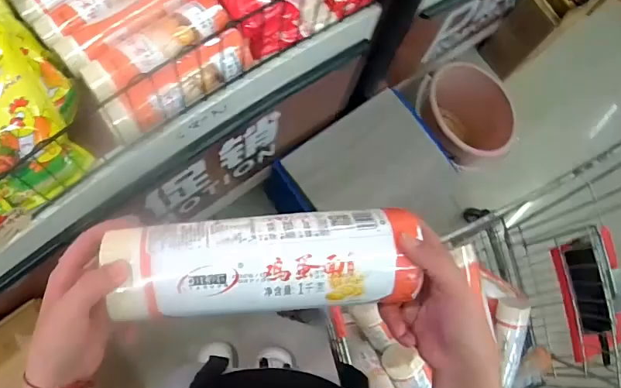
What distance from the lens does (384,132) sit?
1.27 meters

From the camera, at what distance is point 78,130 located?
2.313 feet

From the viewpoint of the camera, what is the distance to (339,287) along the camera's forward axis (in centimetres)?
34.1

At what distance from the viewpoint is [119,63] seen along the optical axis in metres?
0.66

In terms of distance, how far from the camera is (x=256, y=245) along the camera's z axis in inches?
12.90

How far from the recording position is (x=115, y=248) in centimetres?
31.7

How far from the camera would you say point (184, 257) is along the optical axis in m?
0.32

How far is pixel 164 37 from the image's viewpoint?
685mm

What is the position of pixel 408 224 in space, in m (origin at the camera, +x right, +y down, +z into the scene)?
(0.075, 0.020, 0.357)

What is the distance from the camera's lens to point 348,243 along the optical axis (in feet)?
1.11
